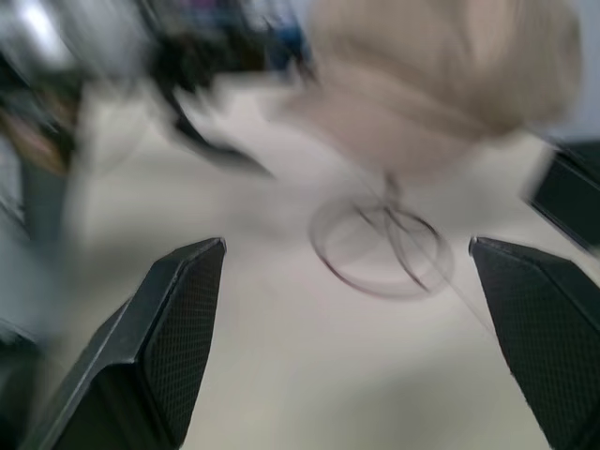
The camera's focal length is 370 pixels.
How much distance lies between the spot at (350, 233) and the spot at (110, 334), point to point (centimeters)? 40
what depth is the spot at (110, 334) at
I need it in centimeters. 6
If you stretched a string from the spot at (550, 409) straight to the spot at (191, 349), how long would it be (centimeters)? 7
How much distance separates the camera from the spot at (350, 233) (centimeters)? 45
